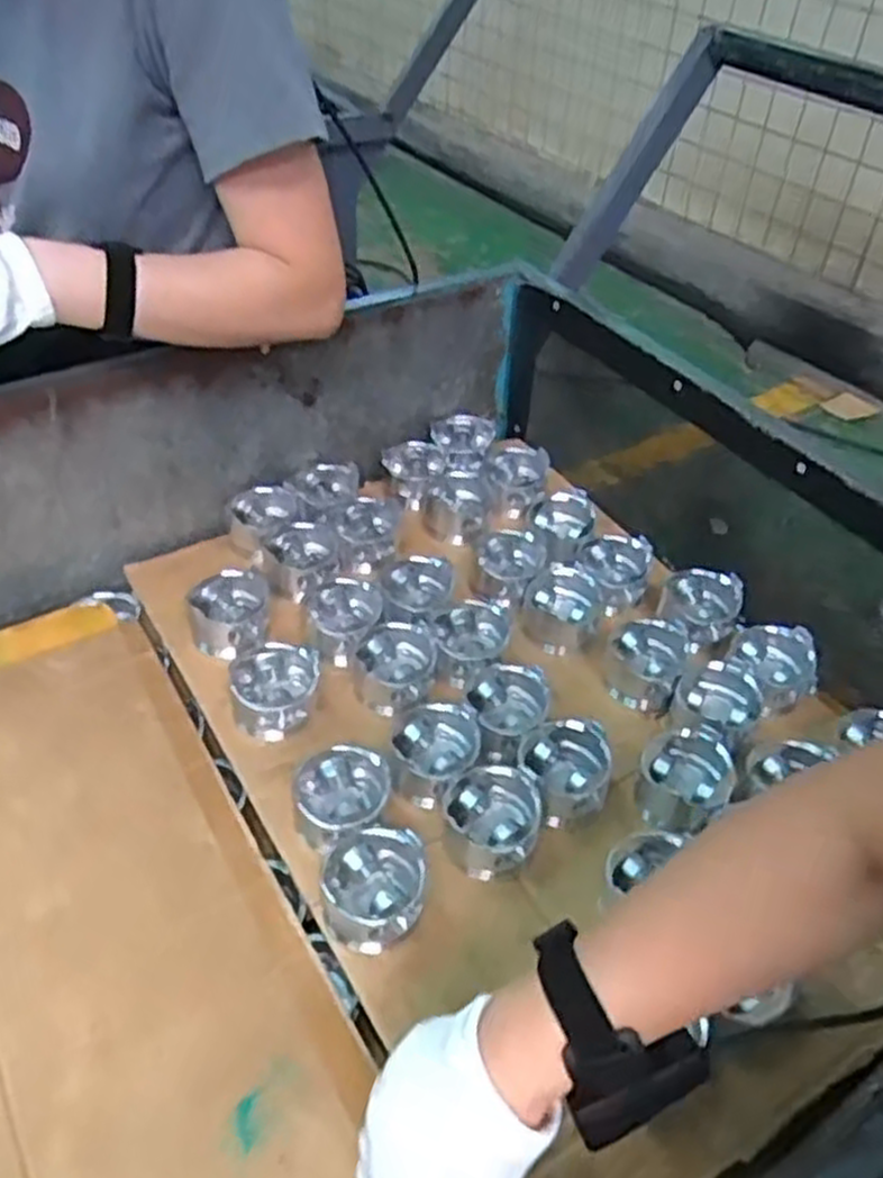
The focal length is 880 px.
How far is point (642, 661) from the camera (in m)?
0.775
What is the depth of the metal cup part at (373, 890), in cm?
62.0
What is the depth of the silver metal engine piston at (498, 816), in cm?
66.7
